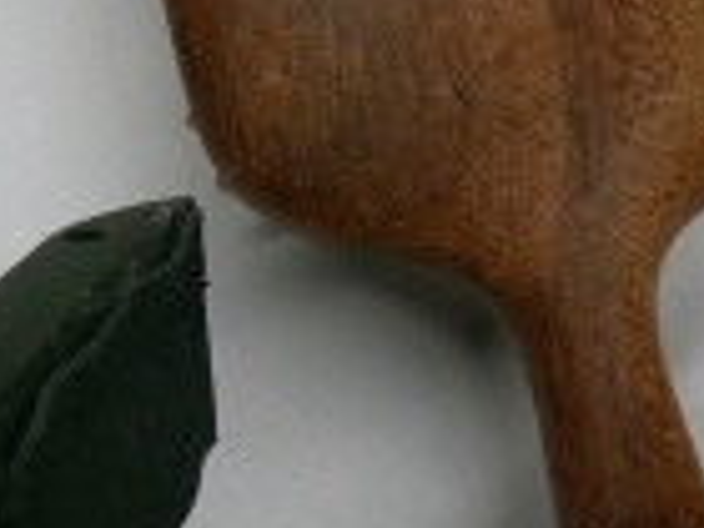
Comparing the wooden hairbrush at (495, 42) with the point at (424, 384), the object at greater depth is the point at (424, 384).
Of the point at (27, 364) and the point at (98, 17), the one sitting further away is the point at (98, 17).
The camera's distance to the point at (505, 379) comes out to 15.5 cm.
